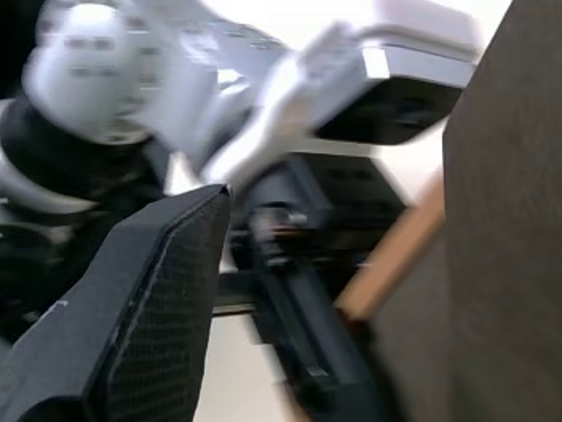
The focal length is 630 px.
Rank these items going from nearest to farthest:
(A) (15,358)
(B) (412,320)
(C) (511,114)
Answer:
(A) (15,358), (C) (511,114), (B) (412,320)

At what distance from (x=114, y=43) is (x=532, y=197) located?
0.609ft

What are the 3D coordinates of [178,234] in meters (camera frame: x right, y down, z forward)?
(-0.013, 0.003, 0.082)

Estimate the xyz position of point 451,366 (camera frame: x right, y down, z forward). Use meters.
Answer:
(0.038, 0.035, 0.142)

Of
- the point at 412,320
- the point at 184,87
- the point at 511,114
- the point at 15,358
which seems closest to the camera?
the point at 15,358

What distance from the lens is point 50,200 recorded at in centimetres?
30.3

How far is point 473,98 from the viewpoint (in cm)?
11.7

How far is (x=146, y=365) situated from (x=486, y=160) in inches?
2.93

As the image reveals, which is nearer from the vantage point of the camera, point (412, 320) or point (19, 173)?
point (412, 320)

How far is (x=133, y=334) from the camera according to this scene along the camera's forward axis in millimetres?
68

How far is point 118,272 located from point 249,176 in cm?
13.1

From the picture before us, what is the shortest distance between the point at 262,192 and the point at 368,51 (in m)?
0.06

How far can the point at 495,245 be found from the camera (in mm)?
118

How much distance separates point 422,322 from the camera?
0.535 feet

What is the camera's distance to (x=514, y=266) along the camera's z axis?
0.375 feet

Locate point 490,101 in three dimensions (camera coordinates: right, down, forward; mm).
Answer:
(39, -20, 113)

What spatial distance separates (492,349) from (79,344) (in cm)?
8.8

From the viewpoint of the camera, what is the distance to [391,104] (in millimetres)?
184

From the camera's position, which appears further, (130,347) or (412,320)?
(412,320)

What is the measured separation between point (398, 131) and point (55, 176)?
0.543 ft

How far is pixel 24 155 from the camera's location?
0.29 m

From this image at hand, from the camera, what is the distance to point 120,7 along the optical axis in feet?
0.80

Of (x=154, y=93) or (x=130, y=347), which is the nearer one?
(x=130, y=347)
